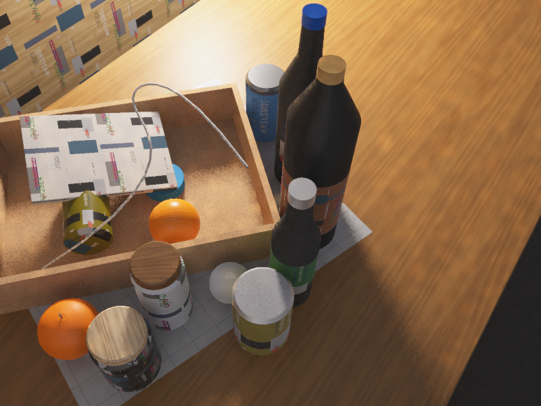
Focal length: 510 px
Query: Quick one: depth of the ball at <225, 280>? Answer in inches. A rough figure will do. Digits only.
Result: 27
Query: Tell me whether the point at <99, 201> is closer to the camera than the jar at <124, 348>.
Result: No.
Query: How far away does the book at <95, 155> sit from the point where this was shot? Answer in inches. A rough figure will do. Digits only.
Result: 30
Query: Tell me the distance from the camera to the point at <178, 166>. Answer in inches. A rough figure will do. Digits only.
Result: 34
Query: what is distance of the point at <92, 235> to the camera
Answer in inches. A rough figure will do. Digits only.
Result: 28
Query: The point at <64, 111> — depth? Answer in inches. A rough figure will do. Digits only.
Result: 32
Query: distance from the book at <95, 155> to the can at <262, 310>? Answer in inches. A rough figure will do. Digits only.
Result: 14
Query: How far away from the viewer does the point at <191, 78> sit? Answer in inches. A rough figure will do. Digits only.
Result: 39
